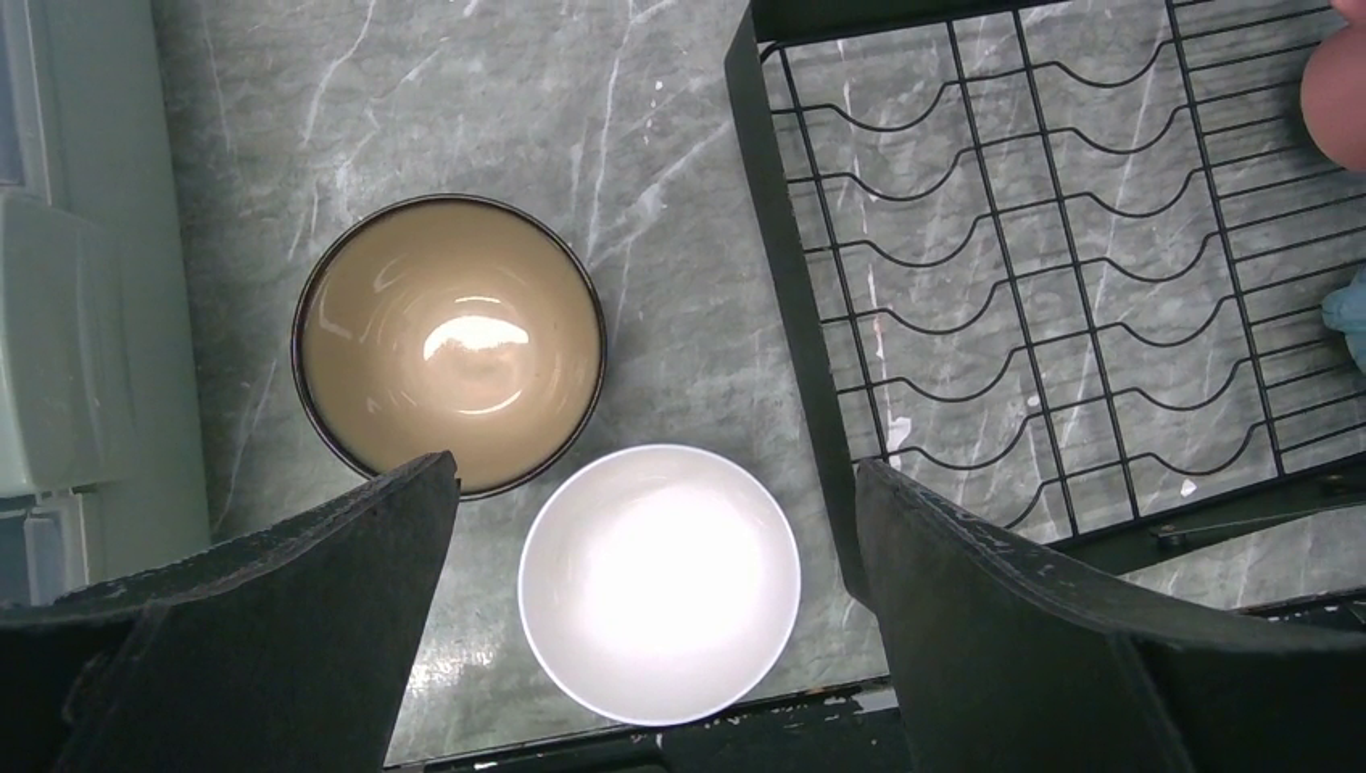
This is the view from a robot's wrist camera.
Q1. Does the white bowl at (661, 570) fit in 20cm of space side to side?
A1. Yes.

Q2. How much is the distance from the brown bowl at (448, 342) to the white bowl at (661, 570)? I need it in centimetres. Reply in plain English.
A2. Straight line: 15.2cm.

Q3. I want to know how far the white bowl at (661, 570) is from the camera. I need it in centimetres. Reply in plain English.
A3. It's roughly 34.6cm from the lens.

